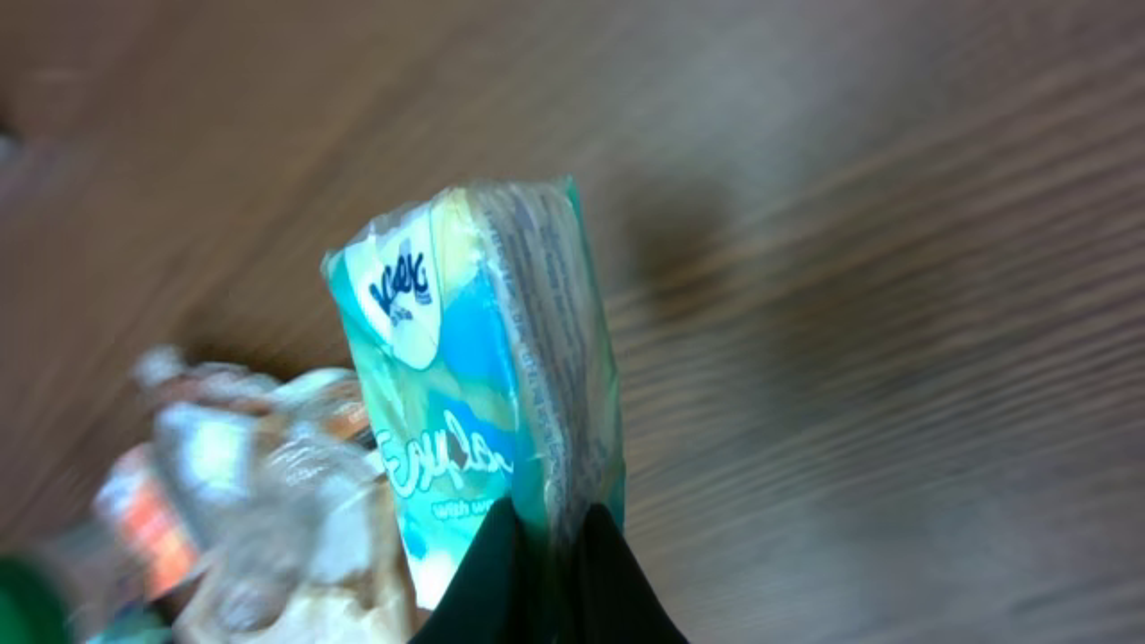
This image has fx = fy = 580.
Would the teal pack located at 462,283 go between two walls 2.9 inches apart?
yes
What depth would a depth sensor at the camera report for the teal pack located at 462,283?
3.2 inches
